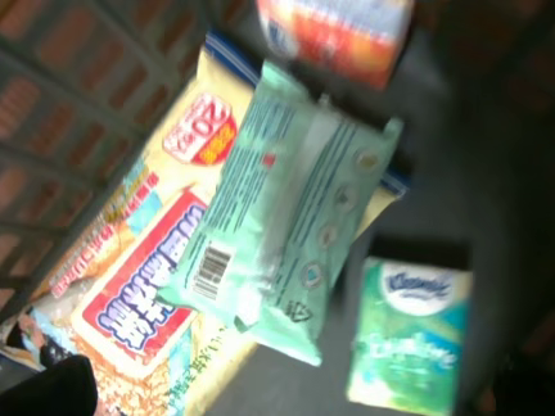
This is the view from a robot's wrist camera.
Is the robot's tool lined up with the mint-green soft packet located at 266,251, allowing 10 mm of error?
No.
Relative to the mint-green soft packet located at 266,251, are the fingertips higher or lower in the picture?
Lower.
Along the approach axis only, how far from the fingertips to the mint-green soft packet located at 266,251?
About 93 mm.
